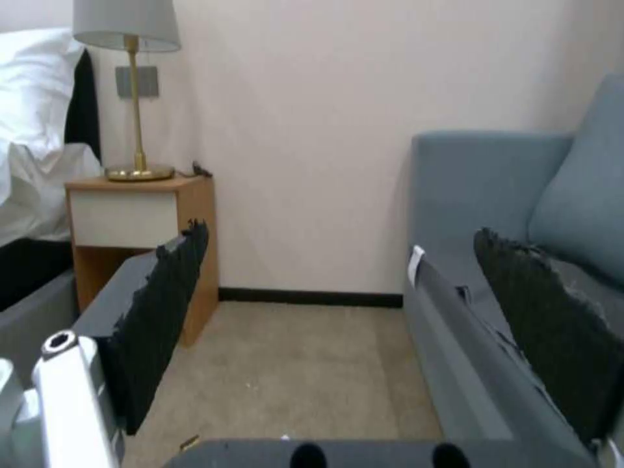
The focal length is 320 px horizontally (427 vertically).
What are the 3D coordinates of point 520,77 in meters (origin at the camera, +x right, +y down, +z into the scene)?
(0.789, -0.448, 1.194)

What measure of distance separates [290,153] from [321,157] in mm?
127

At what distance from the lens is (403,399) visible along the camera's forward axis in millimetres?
925

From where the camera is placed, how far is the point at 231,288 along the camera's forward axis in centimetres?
142.4

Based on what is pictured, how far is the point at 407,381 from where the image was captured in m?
0.990

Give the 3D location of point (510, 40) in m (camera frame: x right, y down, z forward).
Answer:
(0.739, -0.542, 1.172)

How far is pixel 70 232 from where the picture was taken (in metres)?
1.064

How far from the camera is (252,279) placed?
1408 mm

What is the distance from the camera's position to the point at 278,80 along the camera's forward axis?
1.259 m

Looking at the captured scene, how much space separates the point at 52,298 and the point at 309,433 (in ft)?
2.883

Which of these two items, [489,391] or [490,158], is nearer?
[489,391]

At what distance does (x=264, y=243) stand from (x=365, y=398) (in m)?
0.670

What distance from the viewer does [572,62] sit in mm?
1173

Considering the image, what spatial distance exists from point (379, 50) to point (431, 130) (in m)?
0.311

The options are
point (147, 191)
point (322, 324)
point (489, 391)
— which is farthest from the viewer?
point (322, 324)

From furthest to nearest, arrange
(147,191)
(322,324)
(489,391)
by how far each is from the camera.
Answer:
1. (322,324)
2. (147,191)
3. (489,391)

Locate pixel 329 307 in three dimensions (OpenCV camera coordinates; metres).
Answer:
(0.073, 0.243, 1.394)

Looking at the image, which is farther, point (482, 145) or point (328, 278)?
point (328, 278)

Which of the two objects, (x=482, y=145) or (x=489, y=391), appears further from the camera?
(x=482, y=145)

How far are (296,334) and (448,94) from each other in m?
0.913

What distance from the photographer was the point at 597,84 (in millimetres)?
1181

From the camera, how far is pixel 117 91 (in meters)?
1.300

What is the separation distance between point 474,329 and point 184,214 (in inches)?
35.61
